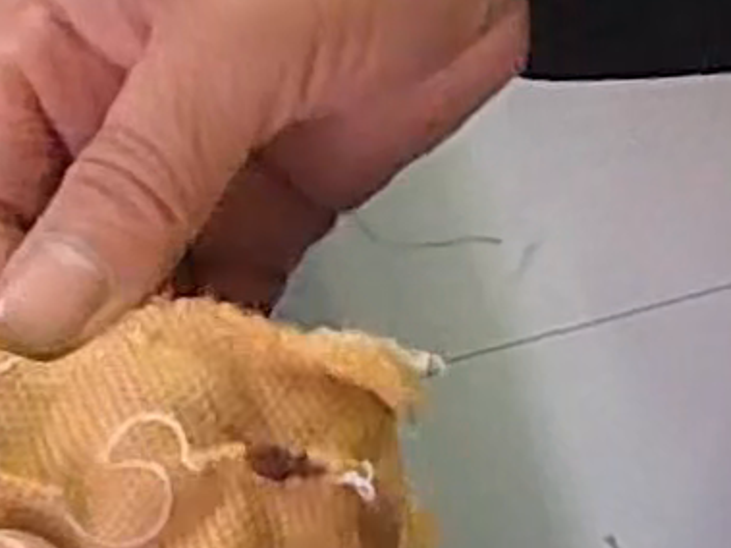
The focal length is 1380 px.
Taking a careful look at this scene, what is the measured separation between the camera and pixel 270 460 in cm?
18.6

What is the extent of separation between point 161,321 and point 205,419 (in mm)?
16

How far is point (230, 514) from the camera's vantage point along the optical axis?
186 mm

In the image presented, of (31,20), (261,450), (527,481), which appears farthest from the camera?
(527,481)

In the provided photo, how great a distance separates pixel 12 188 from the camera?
21.7 centimetres

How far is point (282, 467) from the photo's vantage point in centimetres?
18.5

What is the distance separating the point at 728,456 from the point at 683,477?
2.3 cm

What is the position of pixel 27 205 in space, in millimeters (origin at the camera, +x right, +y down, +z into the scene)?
(-53, -11, 218)

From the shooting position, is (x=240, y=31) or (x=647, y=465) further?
(x=647, y=465)

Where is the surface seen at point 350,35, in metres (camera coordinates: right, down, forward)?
(-0.002, -0.035, 0.202)

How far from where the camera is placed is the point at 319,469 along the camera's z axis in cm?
18.7

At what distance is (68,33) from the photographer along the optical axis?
21.4 centimetres

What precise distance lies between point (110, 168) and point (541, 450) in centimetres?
47.0

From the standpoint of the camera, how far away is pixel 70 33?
0.704 feet

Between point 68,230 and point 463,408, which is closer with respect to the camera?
point 68,230

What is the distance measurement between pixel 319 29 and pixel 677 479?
19.17 inches

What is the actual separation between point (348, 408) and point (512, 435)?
1.511 ft

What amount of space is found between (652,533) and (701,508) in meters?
0.025

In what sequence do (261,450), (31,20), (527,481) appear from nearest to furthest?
(261,450) < (31,20) < (527,481)

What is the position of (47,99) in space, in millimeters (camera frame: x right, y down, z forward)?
(-50, -27, 218)

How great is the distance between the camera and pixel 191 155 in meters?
0.201

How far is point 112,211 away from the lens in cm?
19.9

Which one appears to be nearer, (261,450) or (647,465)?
(261,450)
